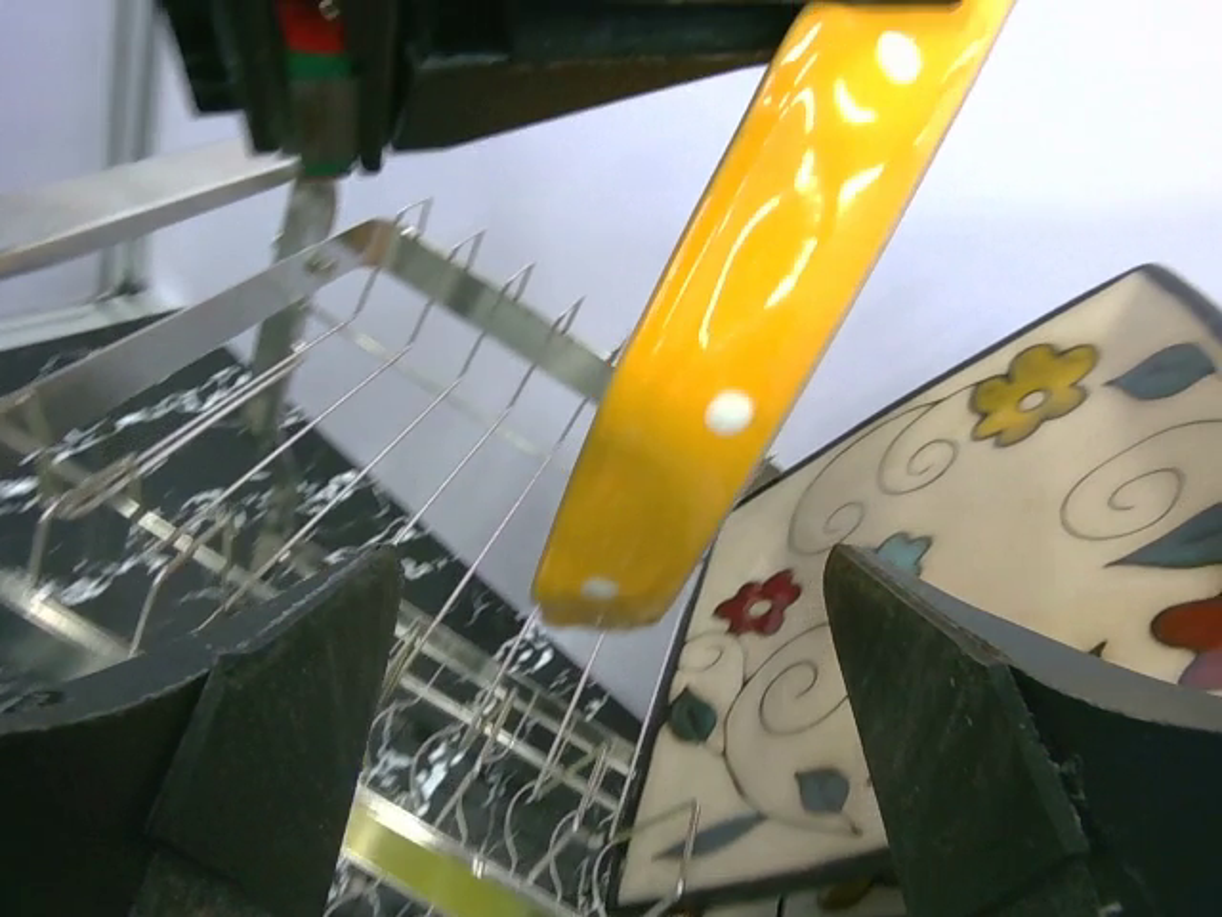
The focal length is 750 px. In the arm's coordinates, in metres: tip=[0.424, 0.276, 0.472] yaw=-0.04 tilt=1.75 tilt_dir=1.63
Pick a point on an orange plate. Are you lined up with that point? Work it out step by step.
Orange plate: at (863, 90)
Spot straight below the gripper: (609, 564)
Error right in the picture ≈ -0.009 m, ignoring height (the point only appears right of the landing spot because of the viewpoint)
Error up in the picture ≈ 0.002 m
Picture right, in the arm's axes = (cos(yaw), sin(yaw)) = (cos(-0.04), sin(-0.04)) = (0.999, -0.040)
Picture up, in the arm's axes = (-sin(yaw), cos(yaw)) = (0.040, 0.999)
Move = error right × picture right + error up × picture up = -0.009 × (0.999, -0.040) + 0.002 × (0.040, 0.999) = (-0.009, 0.002) m
New position = tip + move = (0.424, 0.276) + (-0.009, 0.002) = (0.415, 0.278) m
Distance to move = √((-0.009)² + 0.002²) = 0.009 m
Lined up (within 0.02 m)? 0.009 < 0.02, so yes
